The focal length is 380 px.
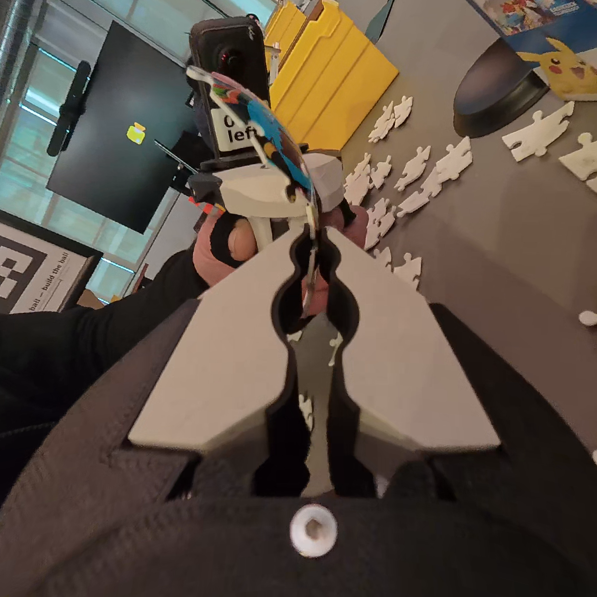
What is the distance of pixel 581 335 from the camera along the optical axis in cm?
14.6

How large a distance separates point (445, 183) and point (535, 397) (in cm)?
22.4

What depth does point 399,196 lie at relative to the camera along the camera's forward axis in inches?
12.25

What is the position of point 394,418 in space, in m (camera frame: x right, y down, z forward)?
(0.017, 0.021, 0.070)

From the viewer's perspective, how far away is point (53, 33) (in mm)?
3851

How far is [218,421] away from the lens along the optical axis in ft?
0.229

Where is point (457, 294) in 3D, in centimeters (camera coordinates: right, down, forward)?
(9.0, -0.3, 21.1)

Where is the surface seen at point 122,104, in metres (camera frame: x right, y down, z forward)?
(-1.513, -1.700, 3.285)

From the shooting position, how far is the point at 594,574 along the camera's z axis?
0.051 m

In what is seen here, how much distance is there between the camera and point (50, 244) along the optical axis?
2.728ft

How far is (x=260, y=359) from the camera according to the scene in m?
0.081

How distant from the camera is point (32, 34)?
3835mm

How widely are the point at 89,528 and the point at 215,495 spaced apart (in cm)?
1.7

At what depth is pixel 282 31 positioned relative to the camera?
153.5 cm

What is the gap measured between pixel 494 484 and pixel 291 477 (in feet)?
0.737

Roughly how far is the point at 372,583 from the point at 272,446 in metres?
0.032
